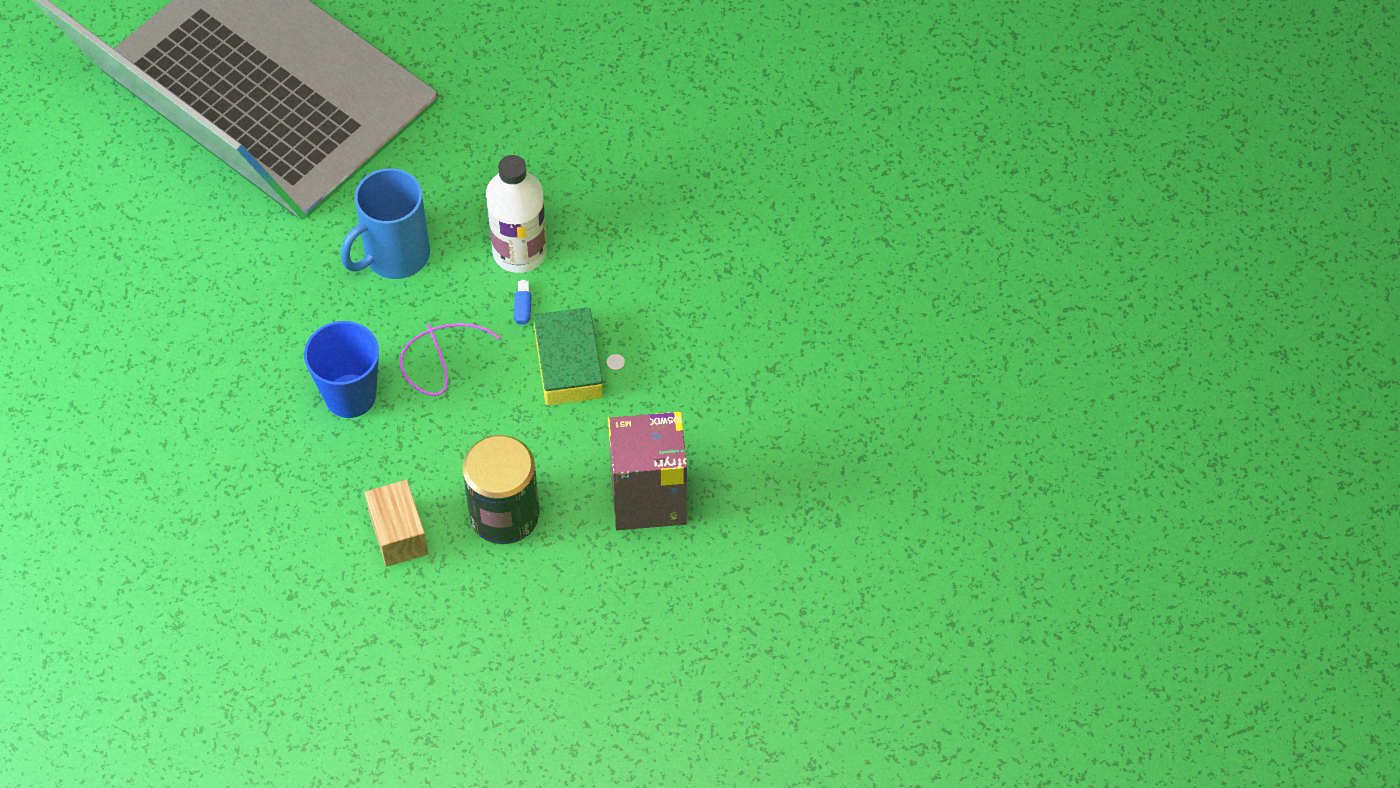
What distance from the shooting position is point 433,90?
3.059 metres

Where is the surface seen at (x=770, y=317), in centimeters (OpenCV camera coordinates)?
(7.8, -8.5, 291.7)

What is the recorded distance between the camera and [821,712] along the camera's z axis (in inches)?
105.29

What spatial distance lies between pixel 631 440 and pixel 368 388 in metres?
0.309

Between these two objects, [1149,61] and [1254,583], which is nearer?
[1254,583]

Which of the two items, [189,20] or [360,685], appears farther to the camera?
[189,20]

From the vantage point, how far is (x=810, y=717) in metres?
2.672

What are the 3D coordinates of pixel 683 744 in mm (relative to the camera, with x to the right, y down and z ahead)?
(-17, 353, 2656)

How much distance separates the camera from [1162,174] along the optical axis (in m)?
3.020

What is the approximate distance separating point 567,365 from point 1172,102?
0.794 metres

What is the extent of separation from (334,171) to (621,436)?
0.542 metres

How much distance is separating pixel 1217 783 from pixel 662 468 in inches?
25.18

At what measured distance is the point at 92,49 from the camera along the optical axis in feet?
9.612

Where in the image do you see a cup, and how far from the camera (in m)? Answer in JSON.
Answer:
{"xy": [344, 366], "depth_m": 2.858}

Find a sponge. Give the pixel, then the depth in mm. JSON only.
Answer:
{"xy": [568, 356], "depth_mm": 2846}

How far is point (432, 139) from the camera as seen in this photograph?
3.038 m

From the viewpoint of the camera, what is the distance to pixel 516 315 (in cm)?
290.0

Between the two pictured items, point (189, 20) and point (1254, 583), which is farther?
point (189, 20)

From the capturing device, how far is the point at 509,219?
285.5 centimetres
